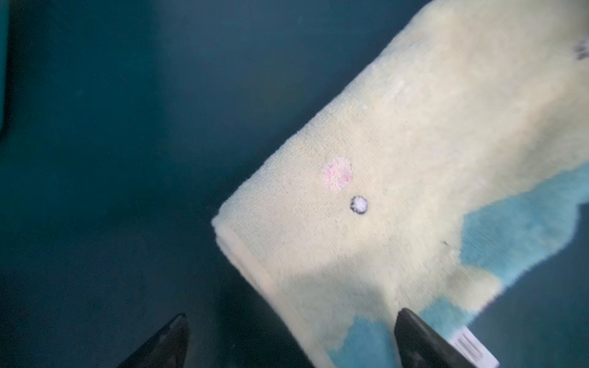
point (425, 271) depth from viewpoint - 10.8cm
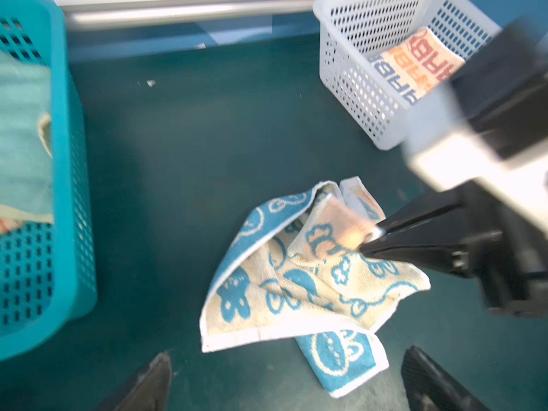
point (236, 213) depth from viewpoint - 31.1cm
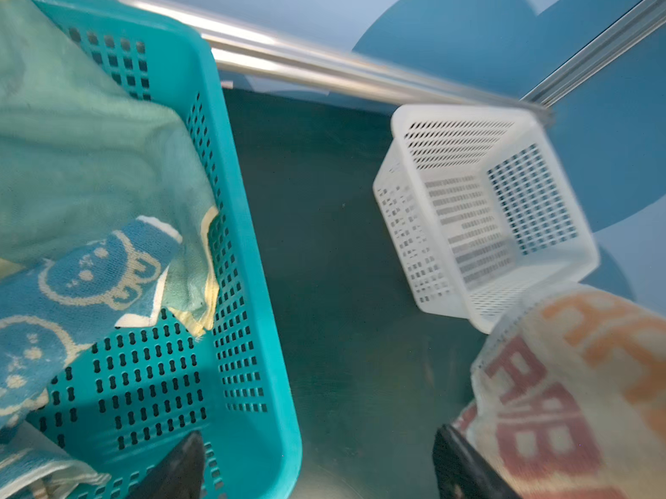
point (490, 244) depth from viewpoint - 51.3cm
